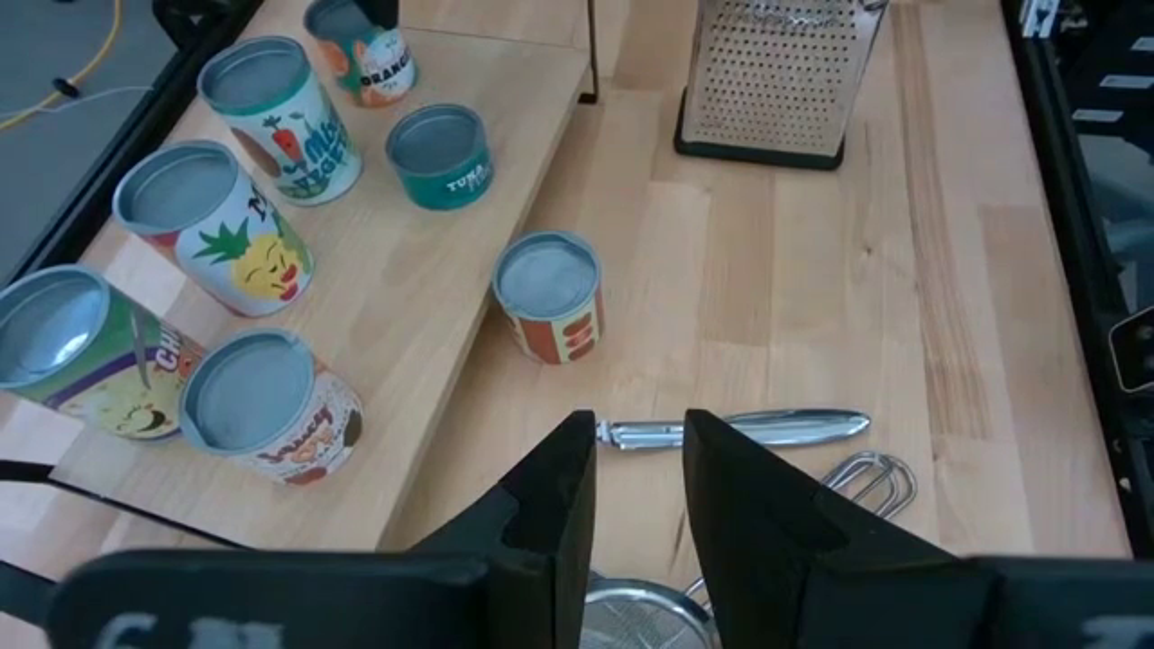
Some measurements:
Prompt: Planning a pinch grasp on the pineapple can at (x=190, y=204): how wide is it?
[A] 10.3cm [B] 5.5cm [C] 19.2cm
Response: B

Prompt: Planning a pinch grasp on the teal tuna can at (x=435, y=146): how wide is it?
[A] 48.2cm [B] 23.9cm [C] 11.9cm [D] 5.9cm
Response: D

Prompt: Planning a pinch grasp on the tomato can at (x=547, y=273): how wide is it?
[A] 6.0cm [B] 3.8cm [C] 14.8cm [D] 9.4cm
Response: A

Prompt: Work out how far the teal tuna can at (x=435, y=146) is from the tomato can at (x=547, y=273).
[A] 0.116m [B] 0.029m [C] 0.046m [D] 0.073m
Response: A

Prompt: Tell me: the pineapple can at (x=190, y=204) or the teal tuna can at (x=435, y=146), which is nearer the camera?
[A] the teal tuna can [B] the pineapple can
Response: B

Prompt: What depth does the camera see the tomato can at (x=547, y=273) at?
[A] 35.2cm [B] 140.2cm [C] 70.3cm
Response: A

